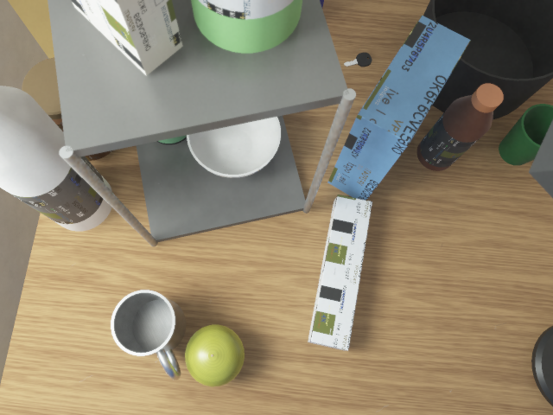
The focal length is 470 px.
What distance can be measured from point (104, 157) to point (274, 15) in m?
0.425

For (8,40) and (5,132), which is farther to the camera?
(8,40)

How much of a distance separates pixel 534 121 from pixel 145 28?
0.566 m

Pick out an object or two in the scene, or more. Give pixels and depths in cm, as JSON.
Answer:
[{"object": "bottle", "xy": [459, 128], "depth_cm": 57.8}, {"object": "mug", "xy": [149, 328], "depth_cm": 60.6}, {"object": "cup", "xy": [518, 141], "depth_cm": 64.3}]

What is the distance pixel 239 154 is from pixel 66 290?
298mm

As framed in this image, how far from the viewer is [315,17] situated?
382mm

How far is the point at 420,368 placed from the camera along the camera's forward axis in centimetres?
61.2

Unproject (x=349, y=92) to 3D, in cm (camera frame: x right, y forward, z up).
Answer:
(5.6, 36.4, 8.8)

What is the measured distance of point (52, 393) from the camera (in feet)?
1.909

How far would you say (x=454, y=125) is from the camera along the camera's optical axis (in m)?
0.581

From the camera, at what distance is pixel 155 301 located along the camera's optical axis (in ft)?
2.022

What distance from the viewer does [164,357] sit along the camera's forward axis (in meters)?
0.527

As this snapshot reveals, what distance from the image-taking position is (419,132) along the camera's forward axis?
0.707 m

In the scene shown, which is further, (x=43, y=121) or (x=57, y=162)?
(x=57, y=162)

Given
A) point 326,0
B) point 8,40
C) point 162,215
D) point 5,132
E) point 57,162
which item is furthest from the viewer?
point 8,40

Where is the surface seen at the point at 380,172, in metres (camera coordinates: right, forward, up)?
(0.122, 0.561, 0.041)

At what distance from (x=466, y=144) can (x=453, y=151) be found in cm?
2.4

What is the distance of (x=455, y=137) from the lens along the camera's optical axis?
1.943 feet
